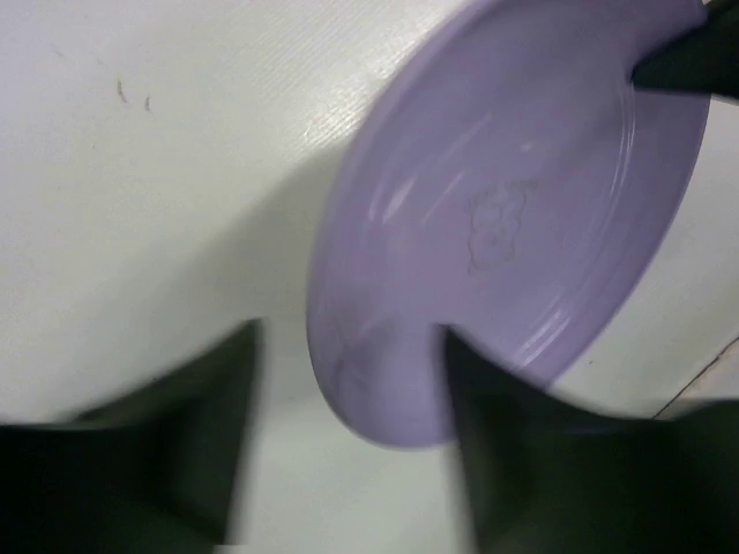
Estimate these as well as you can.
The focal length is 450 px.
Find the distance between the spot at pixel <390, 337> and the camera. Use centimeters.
18.0 cm.
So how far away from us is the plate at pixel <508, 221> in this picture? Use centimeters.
19.2 cm.
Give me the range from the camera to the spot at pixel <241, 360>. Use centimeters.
11.3 cm.
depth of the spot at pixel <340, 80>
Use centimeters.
30.4 cm.
